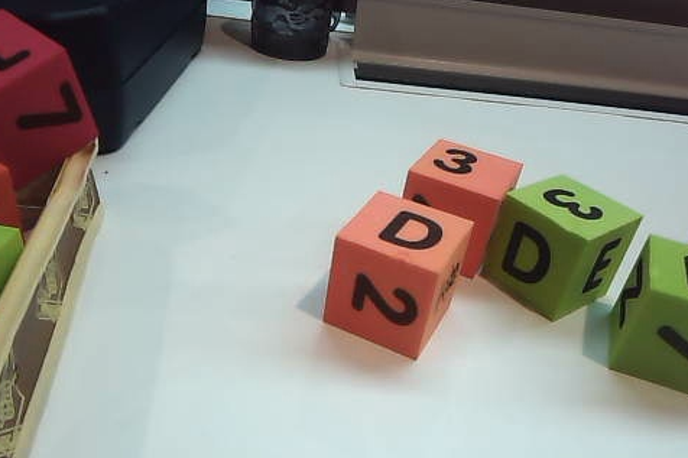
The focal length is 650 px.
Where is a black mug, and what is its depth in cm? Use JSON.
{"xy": [294, 19], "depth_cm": 59.4}
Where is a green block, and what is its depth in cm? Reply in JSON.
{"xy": [562, 236], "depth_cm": 31.9}
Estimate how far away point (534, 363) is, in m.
0.315
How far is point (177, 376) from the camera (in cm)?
28.2
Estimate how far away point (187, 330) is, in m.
0.305
